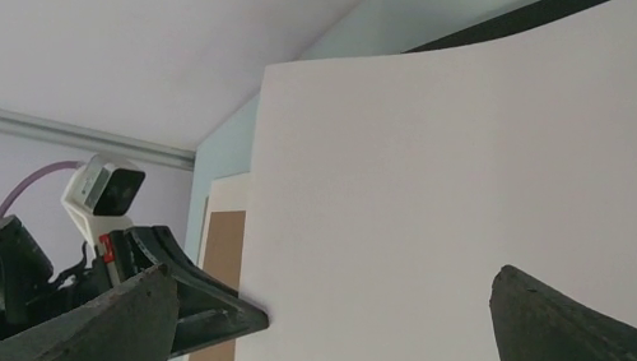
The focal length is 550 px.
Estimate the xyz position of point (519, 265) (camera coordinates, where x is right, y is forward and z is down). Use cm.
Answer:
(11.2, 30.1, 4.8)

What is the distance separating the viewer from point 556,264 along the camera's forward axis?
11.01 inches

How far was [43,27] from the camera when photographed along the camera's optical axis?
0.634 m

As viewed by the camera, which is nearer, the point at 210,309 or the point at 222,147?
the point at 210,309

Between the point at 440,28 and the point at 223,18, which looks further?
the point at 223,18

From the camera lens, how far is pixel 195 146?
3.212 ft

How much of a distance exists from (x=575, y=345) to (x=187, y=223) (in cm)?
89.2

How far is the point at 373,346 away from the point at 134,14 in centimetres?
43.2

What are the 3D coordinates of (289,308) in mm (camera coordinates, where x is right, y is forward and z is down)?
(-20, 394, 92)

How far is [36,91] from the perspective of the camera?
0.810 meters

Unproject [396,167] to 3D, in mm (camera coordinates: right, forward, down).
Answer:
(56, 387, -9)

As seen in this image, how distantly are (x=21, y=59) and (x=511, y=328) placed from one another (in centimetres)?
74.5

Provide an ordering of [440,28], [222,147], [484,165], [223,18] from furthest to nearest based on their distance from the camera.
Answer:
[222,147] → [223,18] → [440,28] → [484,165]

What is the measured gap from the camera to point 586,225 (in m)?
0.270

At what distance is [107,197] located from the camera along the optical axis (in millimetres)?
426

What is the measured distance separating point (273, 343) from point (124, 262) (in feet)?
0.406

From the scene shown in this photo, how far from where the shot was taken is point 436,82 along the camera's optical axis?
38.5cm

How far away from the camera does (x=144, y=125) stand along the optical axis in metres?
0.898

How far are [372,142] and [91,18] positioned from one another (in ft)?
1.247

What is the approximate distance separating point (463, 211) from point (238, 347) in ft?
0.638

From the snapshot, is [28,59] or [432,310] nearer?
[432,310]

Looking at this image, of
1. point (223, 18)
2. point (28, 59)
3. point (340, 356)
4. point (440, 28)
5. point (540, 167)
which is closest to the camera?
point (540, 167)

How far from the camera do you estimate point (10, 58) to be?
0.710 meters
